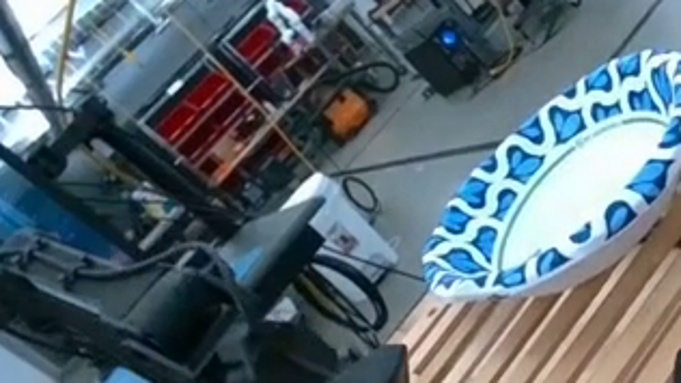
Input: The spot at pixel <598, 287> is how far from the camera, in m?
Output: 0.327 meters or so.
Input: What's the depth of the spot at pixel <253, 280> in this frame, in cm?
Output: Roughly 112.5 centimeters.
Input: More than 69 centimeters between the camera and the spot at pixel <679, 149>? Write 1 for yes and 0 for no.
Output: 0
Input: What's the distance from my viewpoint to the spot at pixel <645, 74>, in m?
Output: I'd estimate 0.365 meters.
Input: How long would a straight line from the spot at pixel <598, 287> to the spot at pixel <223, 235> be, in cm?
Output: Best guess: 127.6 centimeters.
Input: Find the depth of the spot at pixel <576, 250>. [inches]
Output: Close to 11.7 inches.
